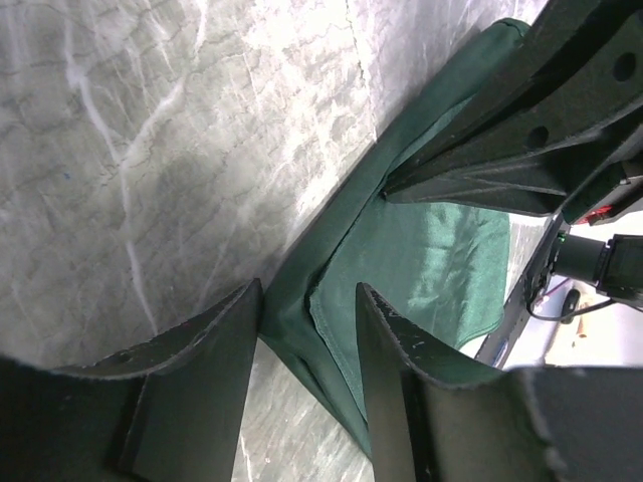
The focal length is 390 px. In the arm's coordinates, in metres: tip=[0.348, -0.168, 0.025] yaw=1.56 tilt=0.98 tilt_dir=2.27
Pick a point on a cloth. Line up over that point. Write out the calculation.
Cloth: pixel (306, 325)
Where the gripper would land: (278, 279)
Error right in the image ≈ 0.010 m
Error up in the image ≈ -0.023 m
Image right, in the arm's axes = (cos(yaw), sin(yaw)) = (cos(1.56), sin(1.56)) = (0.011, 1.000)
Image up, in the arm's axes = (-sin(yaw), cos(yaw)) = (-1.000, 0.011)
Move = error right × image right + error up × image up = 0.010 × (0.011, 1.000) + (-0.023) × (-1.000, 0.011) = (0.023, 0.010) m
Goal = tip + move = (0.348, -0.168) + (0.023, 0.010) = (0.371, -0.158) m
Length of the move = √(0.023² + 0.010²) = 0.025 m
Lined up before the move (within 0.02 m)? 0.025 ≥ 0.02, so no
